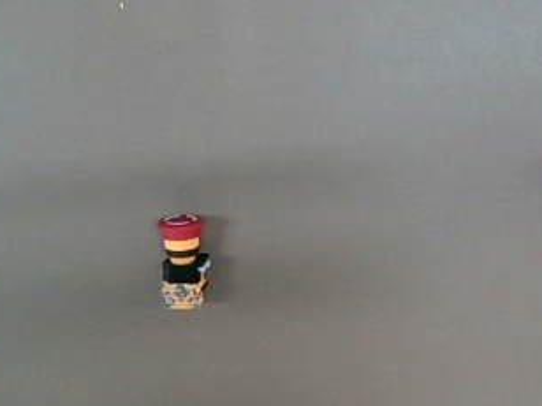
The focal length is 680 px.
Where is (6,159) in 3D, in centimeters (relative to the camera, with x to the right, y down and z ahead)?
(-22.6, -3.8, 62.8)

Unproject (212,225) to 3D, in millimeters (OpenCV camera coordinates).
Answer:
(-50, 20, 612)

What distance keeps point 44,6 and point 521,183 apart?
431 millimetres

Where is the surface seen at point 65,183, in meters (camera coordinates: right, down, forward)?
(-0.175, -0.017, 0.624)

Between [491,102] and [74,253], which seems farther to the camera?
[74,253]

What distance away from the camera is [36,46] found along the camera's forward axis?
0.607 metres

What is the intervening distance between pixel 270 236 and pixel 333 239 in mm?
56

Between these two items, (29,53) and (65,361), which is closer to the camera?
(29,53)

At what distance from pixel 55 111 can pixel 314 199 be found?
233 mm

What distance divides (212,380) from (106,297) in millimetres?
121

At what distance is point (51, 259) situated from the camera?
63.9cm

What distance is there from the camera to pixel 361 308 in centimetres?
60.6

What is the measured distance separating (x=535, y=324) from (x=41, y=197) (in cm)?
45.2

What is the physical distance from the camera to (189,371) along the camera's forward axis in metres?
0.640

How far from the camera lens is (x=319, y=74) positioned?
0.576 metres

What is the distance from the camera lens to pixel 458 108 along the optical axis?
564mm

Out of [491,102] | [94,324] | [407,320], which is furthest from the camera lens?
[94,324]

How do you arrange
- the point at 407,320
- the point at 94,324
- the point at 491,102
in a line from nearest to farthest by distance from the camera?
the point at 491,102 < the point at 407,320 < the point at 94,324

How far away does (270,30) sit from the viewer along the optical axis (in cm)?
57.6

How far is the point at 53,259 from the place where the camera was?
638 mm

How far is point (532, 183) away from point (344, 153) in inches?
6.52

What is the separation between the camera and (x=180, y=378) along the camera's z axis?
642mm
